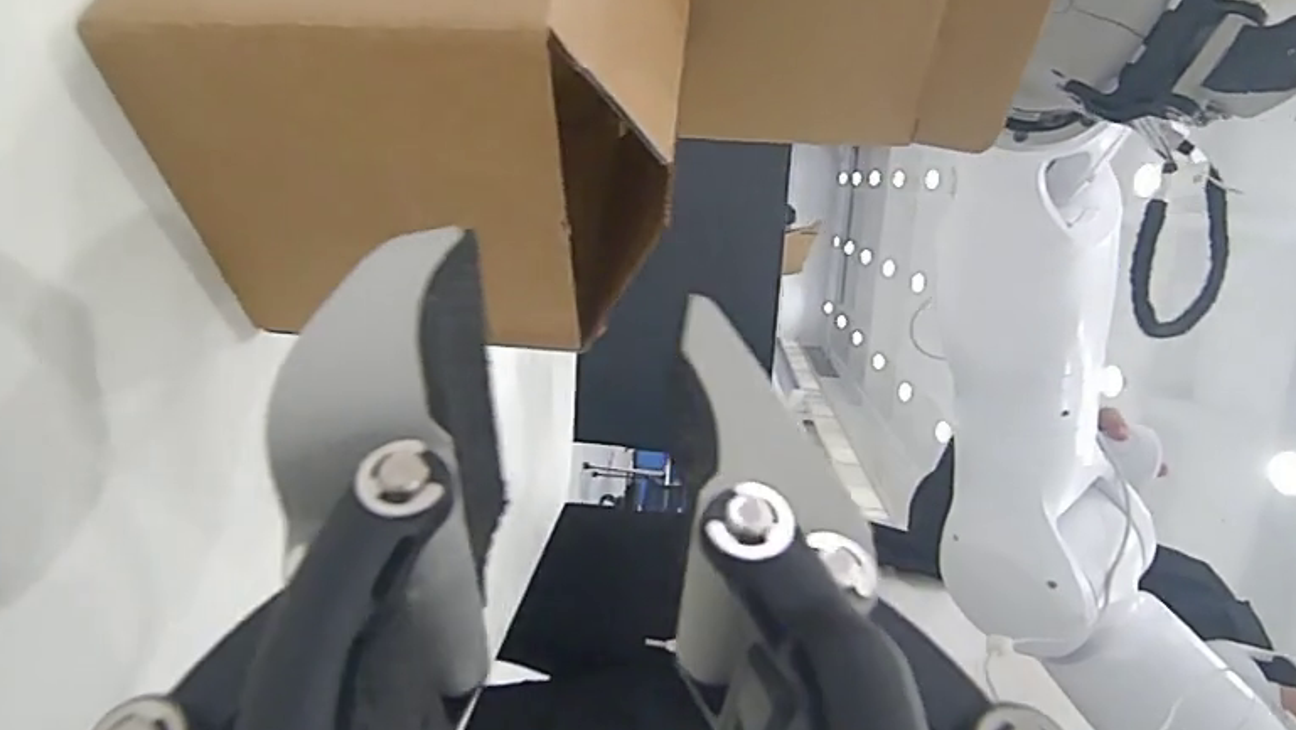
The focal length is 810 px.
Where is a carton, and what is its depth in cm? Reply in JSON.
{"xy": [364, 41], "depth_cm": 12.6}
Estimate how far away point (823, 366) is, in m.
6.520
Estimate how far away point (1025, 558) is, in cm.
47.6
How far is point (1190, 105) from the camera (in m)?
0.226
